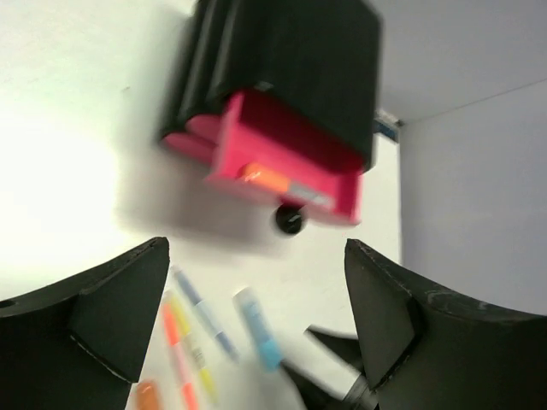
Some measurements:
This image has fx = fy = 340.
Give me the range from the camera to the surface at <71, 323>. 3.1 in
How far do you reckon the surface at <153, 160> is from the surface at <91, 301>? 12.8 in
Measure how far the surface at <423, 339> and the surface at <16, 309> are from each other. 3.4 in
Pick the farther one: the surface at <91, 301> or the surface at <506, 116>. the surface at <506, 116>
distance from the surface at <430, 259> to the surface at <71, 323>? 29.6 in
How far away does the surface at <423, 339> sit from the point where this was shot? 2.9 in
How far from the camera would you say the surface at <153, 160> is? 15.4 in
